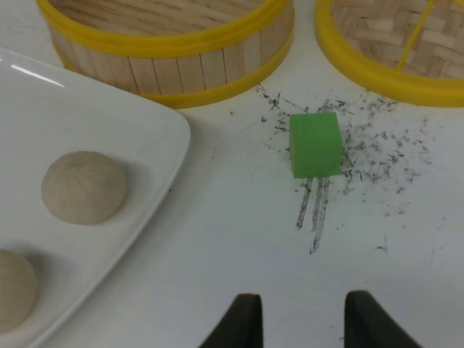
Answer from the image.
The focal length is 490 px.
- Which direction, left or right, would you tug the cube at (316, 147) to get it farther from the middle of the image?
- Right.
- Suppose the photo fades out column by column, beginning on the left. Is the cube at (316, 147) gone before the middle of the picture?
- No.
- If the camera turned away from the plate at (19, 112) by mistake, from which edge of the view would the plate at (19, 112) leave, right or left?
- Left.
